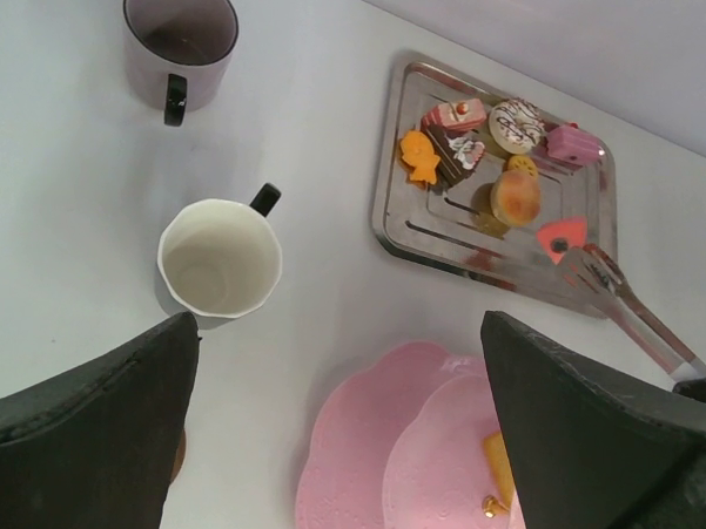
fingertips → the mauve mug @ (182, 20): 413 mm.
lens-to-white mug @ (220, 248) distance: 410 mm.
